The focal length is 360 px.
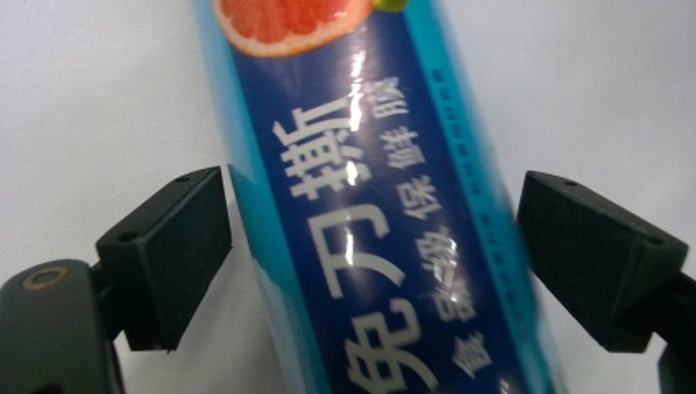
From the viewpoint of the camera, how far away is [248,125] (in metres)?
0.069

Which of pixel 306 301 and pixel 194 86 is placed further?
pixel 194 86

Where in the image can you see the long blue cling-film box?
(370, 204)

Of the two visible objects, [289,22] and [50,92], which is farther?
[50,92]

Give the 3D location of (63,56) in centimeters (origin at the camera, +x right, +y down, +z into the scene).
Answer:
(-9.1, -4.5, 11.3)

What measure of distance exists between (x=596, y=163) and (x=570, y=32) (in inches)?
1.98

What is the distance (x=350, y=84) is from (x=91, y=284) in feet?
0.189

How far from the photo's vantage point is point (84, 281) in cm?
6.2

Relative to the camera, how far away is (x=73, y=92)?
11.3cm

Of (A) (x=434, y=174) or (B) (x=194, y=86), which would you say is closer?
(A) (x=434, y=174)

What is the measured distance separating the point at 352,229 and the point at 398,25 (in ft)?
0.128

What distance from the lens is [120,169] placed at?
0.112 meters

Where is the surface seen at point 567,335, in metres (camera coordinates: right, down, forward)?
(0.074, 0.047, 0.120)

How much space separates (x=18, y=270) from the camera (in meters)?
0.107

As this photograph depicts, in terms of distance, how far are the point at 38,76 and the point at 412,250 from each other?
0.129 metres

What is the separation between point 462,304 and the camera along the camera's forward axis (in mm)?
62

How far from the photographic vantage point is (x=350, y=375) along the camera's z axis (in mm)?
63

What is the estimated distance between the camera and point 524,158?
12.5 centimetres
